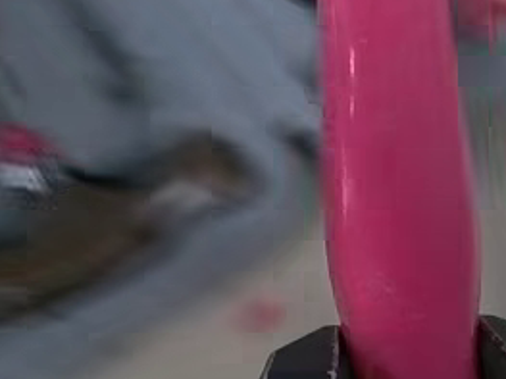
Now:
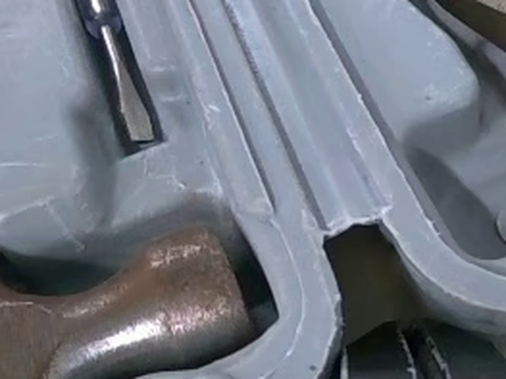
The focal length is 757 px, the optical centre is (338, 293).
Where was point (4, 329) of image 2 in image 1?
[120, 210]
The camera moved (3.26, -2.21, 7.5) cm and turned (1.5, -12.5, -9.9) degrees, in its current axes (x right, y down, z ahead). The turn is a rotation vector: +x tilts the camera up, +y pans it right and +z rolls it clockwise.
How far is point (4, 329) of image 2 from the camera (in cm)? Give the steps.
In image 1: (120, 210)
Lens distortion: small
With the camera's turn undone = (120, 210) rotated by (-1.5, 12.5, 9.9) degrees = (305, 212)
Parallax in x = 305 - 4 = 301 px
Pixels from centre = 305 - 338 = -33 px
Depth = (focal length × move right - pixels from centre × move ahead) / parallax = (757 × 3.26 - (-33) × 7.5) / 301 = (2467.82 - (-247.5)) / 301 = 2715.32 / 301 = 9.0 cm
